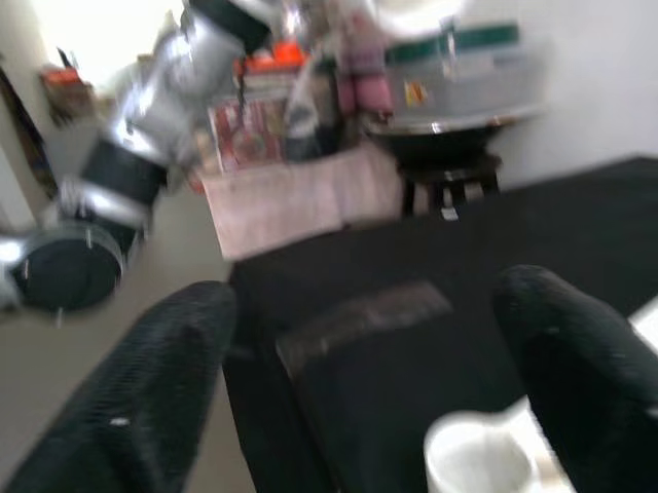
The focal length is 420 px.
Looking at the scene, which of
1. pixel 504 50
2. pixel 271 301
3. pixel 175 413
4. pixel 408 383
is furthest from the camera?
pixel 504 50

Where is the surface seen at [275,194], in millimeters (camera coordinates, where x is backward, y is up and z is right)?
(-1129, 134, -147)

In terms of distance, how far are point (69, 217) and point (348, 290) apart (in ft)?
0.90

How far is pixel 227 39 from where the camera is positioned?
0.31 meters

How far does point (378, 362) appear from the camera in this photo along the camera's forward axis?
0.35 meters

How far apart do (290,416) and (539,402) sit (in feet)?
0.83

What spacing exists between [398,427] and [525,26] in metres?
0.91

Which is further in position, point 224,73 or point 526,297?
point 224,73

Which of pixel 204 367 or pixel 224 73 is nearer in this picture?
pixel 204 367

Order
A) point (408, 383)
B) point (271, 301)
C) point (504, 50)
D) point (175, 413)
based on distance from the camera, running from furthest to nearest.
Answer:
1. point (504, 50)
2. point (271, 301)
3. point (408, 383)
4. point (175, 413)

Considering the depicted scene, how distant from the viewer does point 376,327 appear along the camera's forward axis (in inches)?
15.66

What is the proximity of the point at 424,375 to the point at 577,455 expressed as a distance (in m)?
0.27

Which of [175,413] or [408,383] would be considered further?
[408,383]

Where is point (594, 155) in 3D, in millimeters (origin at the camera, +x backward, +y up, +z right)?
(-875, 187, 556)

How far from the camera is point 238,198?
1.12 m

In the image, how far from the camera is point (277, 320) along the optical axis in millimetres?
420

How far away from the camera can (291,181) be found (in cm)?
112.6

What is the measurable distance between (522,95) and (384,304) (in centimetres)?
67.8

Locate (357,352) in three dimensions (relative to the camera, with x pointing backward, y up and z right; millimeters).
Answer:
(-365, -94, 24)

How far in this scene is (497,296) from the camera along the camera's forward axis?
0.320 feet

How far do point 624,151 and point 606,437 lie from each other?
98.3 centimetres

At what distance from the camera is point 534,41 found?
878mm

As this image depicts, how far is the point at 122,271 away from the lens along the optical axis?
331 mm
